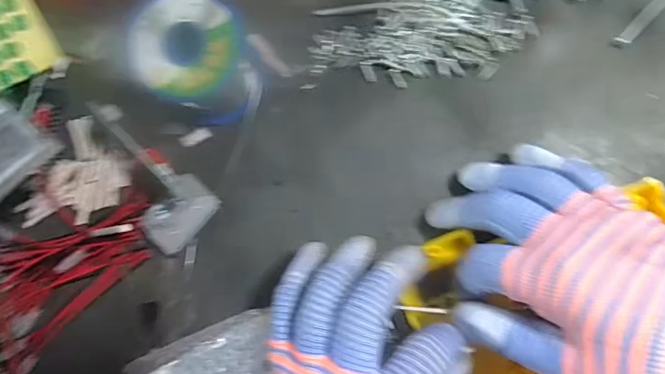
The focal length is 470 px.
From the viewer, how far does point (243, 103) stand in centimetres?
31.3

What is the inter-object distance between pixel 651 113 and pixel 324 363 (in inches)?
10.02

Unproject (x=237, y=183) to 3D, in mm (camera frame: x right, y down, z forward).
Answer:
(-62, -2, 305)

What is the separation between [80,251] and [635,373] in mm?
314

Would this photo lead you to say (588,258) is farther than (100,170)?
No

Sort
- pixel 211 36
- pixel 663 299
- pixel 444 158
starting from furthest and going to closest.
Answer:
pixel 444 158
pixel 211 36
pixel 663 299

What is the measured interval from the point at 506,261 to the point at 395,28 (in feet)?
0.561

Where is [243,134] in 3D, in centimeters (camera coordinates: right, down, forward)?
(-6.0, -3.5, 31.1)

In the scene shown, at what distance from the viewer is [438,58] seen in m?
0.307

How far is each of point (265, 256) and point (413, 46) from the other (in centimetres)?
16.7

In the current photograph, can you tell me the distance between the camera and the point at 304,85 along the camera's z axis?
1.020 ft

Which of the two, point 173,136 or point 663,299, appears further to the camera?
point 173,136

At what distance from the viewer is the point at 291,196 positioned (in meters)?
0.304

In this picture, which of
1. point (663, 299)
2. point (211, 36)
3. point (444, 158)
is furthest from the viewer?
point (444, 158)

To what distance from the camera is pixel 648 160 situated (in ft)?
0.962

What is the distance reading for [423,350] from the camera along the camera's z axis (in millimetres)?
226

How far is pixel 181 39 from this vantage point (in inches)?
10.12

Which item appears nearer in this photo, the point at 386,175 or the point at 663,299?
the point at 663,299

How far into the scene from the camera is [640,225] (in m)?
0.222

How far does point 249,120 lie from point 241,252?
88 millimetres

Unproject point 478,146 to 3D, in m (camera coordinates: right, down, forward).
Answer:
(0.091, -0.026, 0.296)

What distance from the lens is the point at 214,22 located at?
25.9 centimetres

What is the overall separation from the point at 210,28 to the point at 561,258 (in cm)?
21.3
